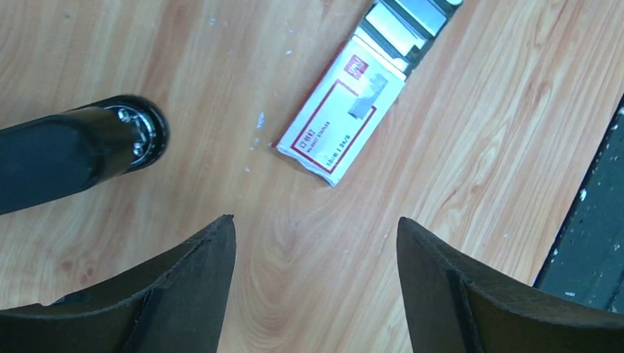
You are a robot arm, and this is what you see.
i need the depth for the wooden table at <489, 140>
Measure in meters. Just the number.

0.236

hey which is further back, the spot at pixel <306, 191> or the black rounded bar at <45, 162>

spot at pixel <306, 191>

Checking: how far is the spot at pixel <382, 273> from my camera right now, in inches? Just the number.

9.4

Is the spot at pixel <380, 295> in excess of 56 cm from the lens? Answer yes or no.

no

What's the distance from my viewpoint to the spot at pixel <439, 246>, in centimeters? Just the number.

11.0

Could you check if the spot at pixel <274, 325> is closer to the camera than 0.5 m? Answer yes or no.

yes

